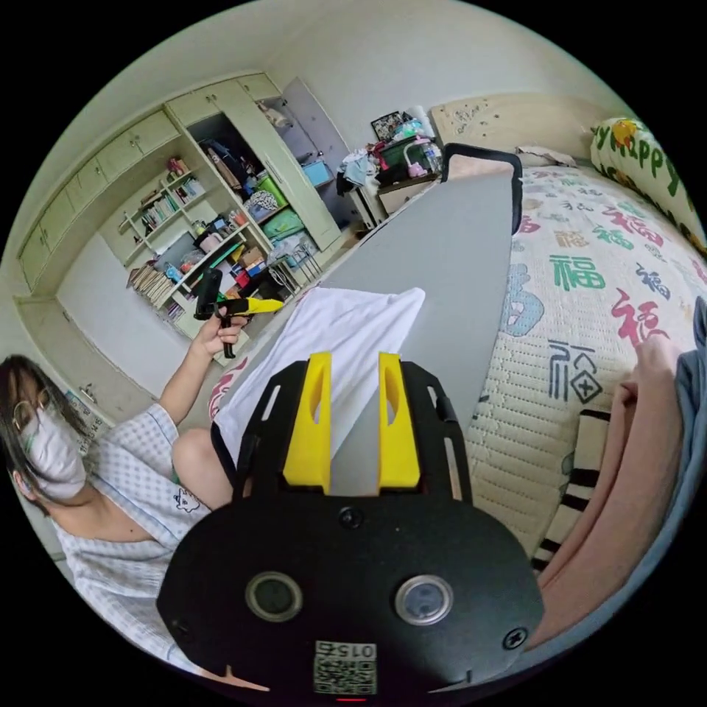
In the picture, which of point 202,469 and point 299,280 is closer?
point 202,469

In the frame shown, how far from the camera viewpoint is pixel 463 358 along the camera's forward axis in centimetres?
23.6

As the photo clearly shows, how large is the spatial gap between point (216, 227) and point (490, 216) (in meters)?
2.639

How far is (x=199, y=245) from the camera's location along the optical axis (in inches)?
68.23

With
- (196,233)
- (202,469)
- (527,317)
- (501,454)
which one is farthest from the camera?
(196,233)

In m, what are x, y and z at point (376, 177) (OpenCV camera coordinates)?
(0.238, -1.818, 1.607)

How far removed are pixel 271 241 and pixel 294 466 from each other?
2.664 meters

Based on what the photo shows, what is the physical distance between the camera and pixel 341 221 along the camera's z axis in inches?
105.48

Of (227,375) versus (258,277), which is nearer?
(227,375)

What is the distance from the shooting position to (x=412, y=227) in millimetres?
601

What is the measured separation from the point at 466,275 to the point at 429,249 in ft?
0.523

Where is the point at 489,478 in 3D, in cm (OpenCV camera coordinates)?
(12.9, 11.3, 15.2)

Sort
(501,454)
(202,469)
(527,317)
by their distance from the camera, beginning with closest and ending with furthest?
(501,454)
(527,317)
(202,469)

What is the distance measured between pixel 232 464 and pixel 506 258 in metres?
0.639

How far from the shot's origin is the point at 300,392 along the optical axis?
91mm

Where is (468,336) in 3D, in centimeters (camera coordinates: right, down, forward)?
(15.4, -3.0, 25.3)

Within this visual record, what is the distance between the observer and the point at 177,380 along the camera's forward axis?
1.428ft

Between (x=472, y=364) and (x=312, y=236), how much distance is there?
8.702ft

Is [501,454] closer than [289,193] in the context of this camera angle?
Yes

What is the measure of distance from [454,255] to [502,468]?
409 millimetres

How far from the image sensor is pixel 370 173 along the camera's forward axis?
5.194ft

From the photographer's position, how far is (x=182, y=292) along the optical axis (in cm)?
166.9

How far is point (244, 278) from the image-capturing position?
2.290 metres
